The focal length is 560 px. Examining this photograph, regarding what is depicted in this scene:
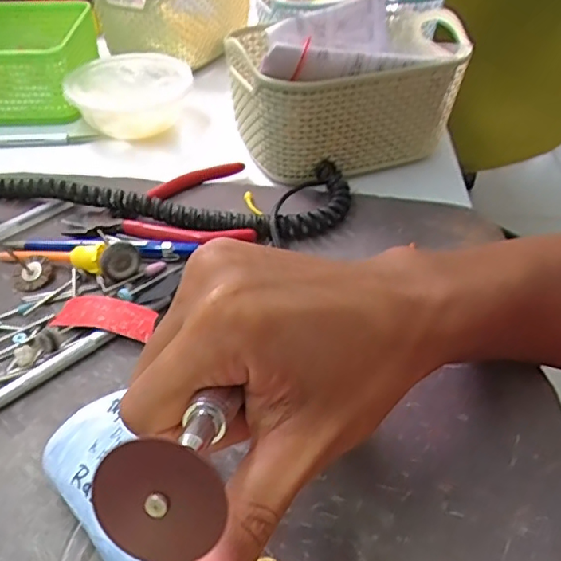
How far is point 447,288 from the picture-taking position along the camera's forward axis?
0.742 feet

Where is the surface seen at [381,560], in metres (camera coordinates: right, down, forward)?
(0.040, 0.110, 0.225)

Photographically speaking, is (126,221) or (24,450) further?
(126,221)

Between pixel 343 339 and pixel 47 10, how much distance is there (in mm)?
515

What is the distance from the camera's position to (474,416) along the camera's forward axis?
0.274m

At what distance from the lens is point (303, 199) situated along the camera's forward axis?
1.337 feet

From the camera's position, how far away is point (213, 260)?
18.5 cm

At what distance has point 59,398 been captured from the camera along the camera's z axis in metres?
0.276

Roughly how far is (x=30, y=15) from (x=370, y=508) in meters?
0.548

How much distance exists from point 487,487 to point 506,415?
4.0cm

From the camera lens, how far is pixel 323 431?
178mm

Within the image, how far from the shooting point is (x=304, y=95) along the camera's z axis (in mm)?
359

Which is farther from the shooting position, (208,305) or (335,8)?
(335,8)

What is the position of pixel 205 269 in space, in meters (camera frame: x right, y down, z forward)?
(-0.025, -0.004, 0.185)

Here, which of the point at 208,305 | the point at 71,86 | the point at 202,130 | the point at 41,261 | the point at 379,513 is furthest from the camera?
the point at 202,130

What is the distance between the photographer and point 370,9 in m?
0.461

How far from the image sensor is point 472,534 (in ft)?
0.770

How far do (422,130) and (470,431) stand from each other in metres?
0.242

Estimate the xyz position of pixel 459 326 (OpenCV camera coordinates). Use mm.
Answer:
(70, 18, 224)

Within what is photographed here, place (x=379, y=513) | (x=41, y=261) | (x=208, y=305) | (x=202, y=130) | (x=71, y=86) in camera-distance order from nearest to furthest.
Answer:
(x=208, y=305) → (x=379, y=513) → (x=41, y=261) → (x=71, y=86) → (x=202, y=130)

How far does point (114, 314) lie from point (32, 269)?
0.073m

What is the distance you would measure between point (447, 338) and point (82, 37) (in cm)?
46.0
